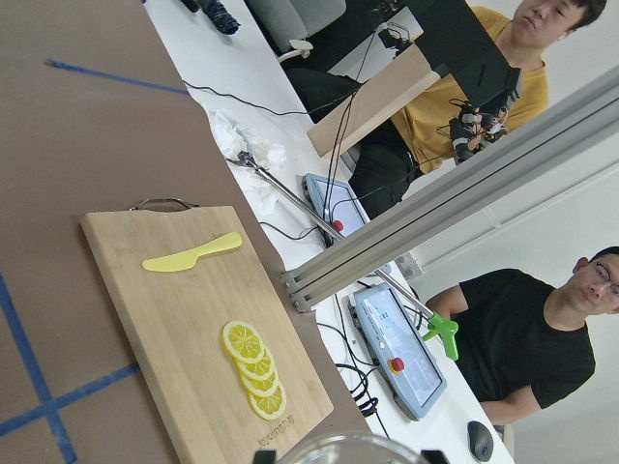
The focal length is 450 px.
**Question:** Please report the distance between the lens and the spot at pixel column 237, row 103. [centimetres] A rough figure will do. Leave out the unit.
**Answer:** 113

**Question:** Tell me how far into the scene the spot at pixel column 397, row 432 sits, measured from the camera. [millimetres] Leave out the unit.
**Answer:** 906

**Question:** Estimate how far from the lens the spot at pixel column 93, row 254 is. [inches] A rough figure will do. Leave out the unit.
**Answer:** 19

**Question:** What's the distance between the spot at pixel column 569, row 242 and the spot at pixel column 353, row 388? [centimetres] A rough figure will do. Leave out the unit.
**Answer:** 185

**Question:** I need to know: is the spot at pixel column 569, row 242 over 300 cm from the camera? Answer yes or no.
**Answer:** no

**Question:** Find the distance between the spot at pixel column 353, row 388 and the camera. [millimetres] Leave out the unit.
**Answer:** 810

